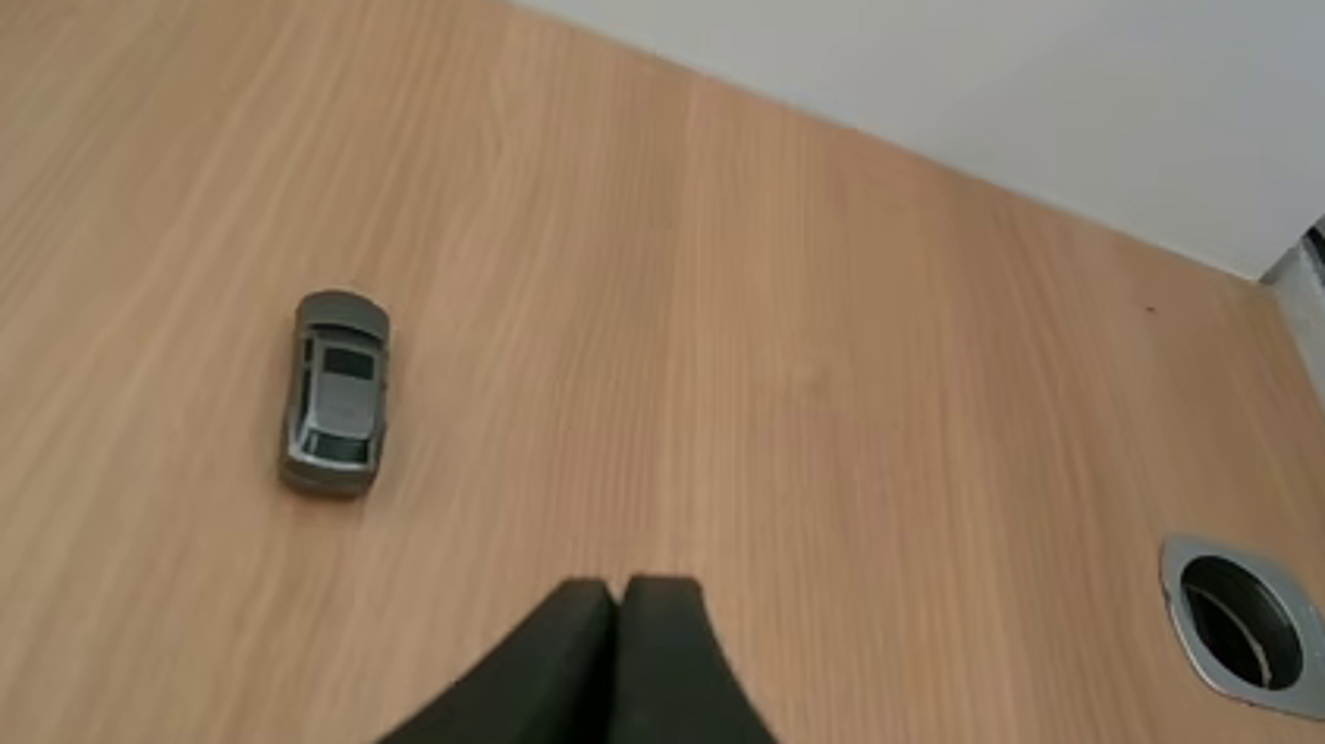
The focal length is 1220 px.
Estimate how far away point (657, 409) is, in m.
0.405
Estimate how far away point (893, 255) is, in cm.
52.1
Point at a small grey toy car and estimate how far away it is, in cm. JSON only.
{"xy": [334, 422], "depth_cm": 32.4}
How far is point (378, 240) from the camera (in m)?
0.402
